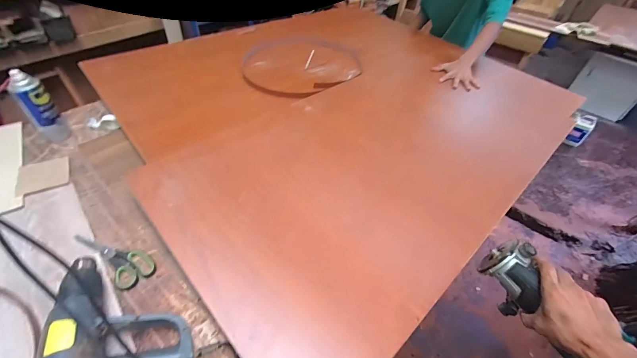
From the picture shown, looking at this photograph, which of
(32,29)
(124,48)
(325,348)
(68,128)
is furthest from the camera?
(124,48)

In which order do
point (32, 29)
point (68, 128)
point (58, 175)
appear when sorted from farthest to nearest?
point (32, 29)
point (68, 128)
point (58, 175)

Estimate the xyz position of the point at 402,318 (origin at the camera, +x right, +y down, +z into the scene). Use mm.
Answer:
(140, 232, 490)

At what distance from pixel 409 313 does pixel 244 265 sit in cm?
29.6

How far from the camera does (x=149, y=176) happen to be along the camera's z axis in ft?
2.13

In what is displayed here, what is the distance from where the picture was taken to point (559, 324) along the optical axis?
1.400ft

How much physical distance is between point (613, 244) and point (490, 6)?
161.9cm

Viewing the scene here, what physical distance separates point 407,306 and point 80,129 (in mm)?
975

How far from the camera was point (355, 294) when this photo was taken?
20.82 inches

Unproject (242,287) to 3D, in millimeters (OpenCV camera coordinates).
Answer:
(-130, 186, 503)

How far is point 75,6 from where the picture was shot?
1.50 m

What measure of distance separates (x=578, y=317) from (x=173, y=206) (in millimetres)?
693

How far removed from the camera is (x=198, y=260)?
51.9cm

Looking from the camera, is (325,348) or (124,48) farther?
(124,48)

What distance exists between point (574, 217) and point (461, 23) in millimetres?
1487

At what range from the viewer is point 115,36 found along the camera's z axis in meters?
1.69

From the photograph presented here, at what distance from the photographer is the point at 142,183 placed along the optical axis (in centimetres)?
62.6

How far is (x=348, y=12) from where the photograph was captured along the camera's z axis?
163.5 cm

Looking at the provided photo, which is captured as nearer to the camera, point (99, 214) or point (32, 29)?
point (99, 214)

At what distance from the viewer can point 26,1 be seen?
1.39 metres

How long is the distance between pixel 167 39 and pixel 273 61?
1.08m

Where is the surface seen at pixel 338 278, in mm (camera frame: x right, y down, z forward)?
(37, 185, 552)

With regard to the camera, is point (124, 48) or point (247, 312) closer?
point (247, 312)
